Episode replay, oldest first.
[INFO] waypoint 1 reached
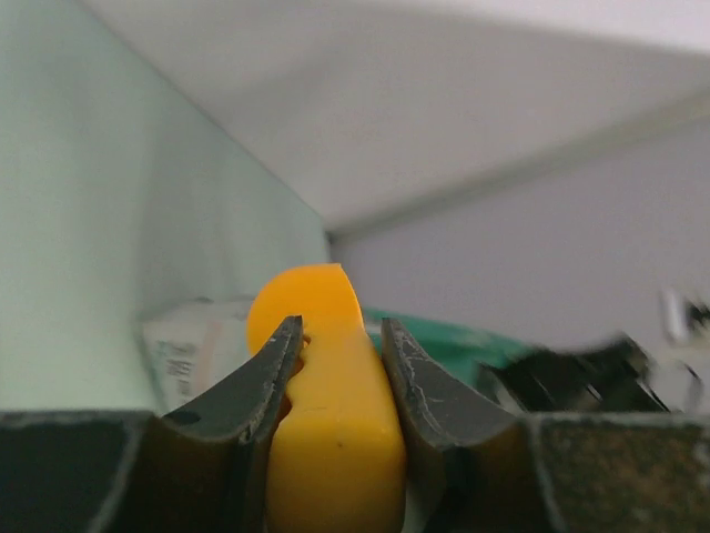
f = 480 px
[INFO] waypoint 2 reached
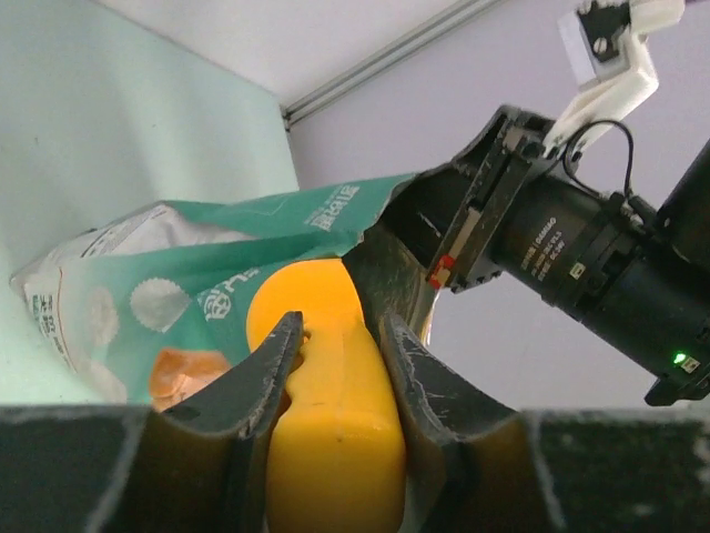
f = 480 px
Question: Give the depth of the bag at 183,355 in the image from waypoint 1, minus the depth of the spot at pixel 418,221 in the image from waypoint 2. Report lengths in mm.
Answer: 183 millimetres.

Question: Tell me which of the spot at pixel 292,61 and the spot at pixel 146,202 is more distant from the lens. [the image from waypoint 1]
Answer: The spot at pixel 292,61.

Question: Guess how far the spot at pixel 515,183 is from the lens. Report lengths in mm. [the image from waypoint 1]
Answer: 1011 millimetres.

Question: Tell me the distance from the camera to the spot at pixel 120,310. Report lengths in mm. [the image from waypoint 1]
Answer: 500 millimetres.

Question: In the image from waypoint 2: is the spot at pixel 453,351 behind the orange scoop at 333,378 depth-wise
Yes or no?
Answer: Yes.

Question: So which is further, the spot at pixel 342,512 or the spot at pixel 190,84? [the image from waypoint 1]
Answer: The spot at pixel 190,84.

